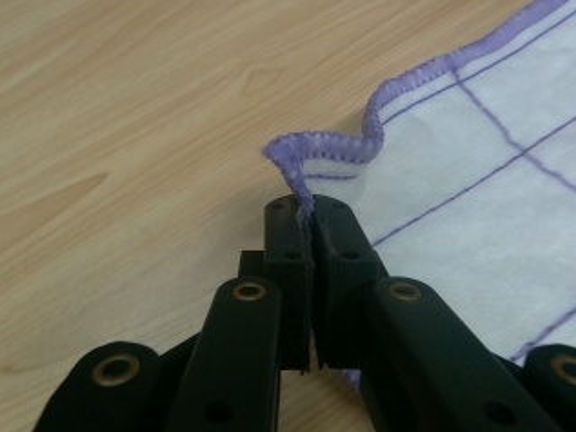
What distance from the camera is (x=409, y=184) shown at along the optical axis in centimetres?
13.8

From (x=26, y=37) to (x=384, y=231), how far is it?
201 mm

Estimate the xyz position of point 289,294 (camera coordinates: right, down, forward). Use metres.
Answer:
(0.000, 0.016, 0.078)

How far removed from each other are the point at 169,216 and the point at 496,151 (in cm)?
11.8

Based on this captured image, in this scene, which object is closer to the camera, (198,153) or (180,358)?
(180,358)

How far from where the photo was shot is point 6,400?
119 mm

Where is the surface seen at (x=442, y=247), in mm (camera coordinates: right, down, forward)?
(49, 10, 128)

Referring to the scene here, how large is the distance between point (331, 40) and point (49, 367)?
164mm

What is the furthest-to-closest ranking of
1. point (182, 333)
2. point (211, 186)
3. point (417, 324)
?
point (211, 186) > point (182, 333) > point (417, 324)

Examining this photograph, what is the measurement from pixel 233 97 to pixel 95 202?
0.227 feet

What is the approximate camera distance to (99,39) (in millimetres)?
186

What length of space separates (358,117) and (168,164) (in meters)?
0.076

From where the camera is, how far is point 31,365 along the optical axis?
4.85 inches

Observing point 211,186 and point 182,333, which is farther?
point 211,186

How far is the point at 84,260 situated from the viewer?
0.450 feet

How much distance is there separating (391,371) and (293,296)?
0.90 inches

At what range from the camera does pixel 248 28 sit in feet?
0.586

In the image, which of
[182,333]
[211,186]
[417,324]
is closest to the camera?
[417,324]

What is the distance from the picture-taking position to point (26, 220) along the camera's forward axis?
0.481 ft

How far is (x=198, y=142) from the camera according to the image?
15.4 centimetres

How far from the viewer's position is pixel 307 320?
7.9 centimetres

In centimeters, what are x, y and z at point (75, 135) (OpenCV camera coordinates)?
(-9.0, -3.4, 16.2)

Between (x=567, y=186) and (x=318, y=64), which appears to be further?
(x=318, y=64)
